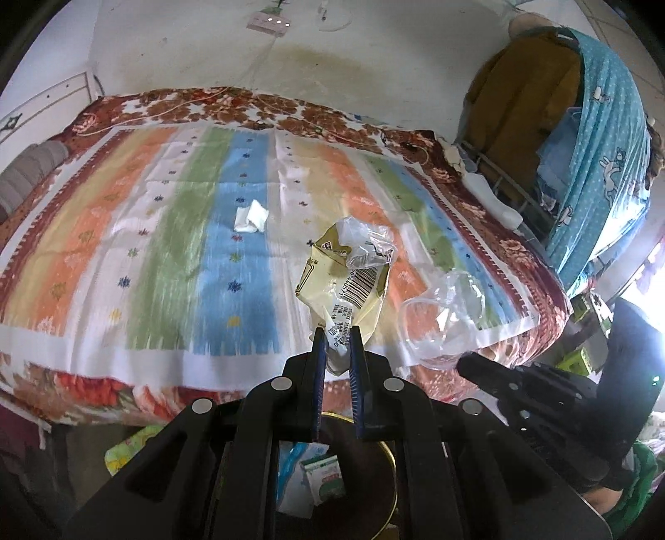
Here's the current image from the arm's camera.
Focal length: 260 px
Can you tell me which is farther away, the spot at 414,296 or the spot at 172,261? The spot at 414,296.
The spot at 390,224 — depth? 63.2 cm.
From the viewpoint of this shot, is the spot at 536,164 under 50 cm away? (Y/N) N.
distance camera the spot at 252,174 58.3 cm.
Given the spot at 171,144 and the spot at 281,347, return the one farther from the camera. The spot at 171,144.
